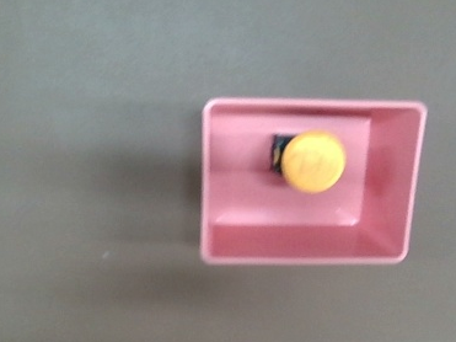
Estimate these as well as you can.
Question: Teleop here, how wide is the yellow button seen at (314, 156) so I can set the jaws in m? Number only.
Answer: 0.040

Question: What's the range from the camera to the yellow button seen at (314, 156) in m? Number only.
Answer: 0.299

